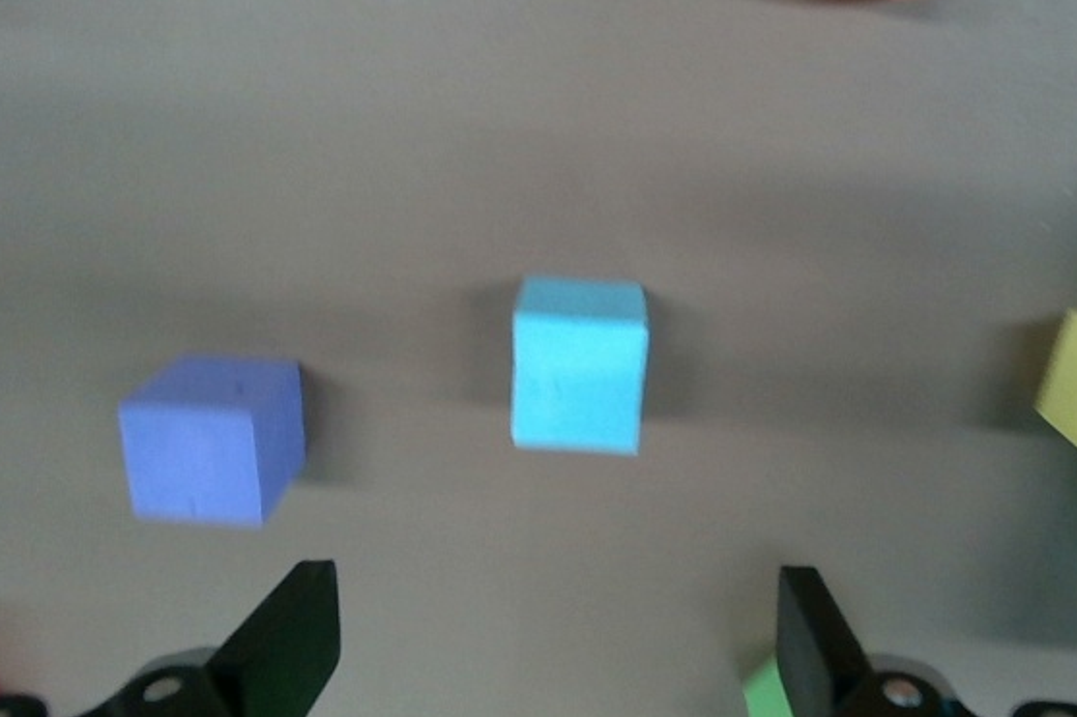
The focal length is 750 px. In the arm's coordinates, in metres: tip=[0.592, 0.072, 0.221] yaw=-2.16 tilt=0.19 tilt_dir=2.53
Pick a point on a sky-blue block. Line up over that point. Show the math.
Sky-blue block: at (581, 327)
Spot straight below the gripper: (585, 326)
Gap right in the picture ≈ -0.002 m
Gap up in the picture ≈ 0.000 m
Picture right, in the arm's axes = (cos(yaw), sin(yaw)) = (cos(-2.16), sin(-2.16)) = (-0.556, -0.831)
Picture up, in the arm's axes = (-sin(yaw), cos(yaw)) = (0.831, -0.556)
Move = gap right · picture right + gap up · picture up = -0.002 · (-0.556, -0.831) + 0.000 · (0.831, -0.556) = (0.001, 0.002) m
New position = tip + move = (0.592, 0.072) + (0.001, 0.002) = (0.593, 0.074) m
Distance to move = √(0.001² + 0.002²) = 0.002 m
Already lined up (within 0.02 m)? 0.002 < 0.02, so yes
